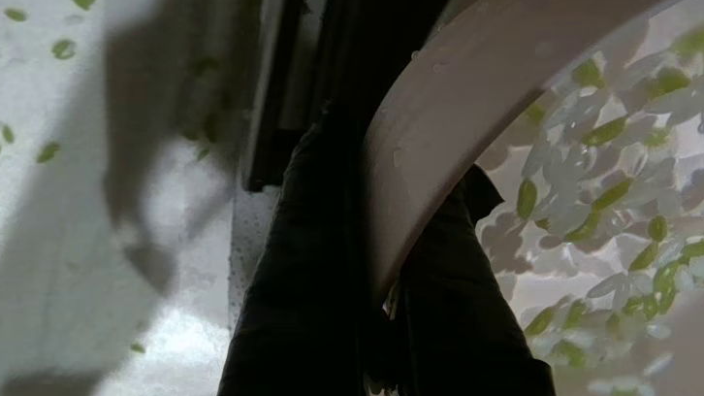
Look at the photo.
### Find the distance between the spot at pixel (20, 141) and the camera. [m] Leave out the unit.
0.285

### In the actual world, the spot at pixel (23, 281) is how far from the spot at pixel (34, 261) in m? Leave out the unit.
0.013

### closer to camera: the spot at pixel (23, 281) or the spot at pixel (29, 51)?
spot at pixel (29, 51)

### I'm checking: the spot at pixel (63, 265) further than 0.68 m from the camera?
No

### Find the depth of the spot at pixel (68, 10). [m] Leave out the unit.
0.268

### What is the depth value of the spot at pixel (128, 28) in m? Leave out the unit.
0.280

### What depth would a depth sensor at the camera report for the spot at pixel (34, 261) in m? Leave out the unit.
0.315

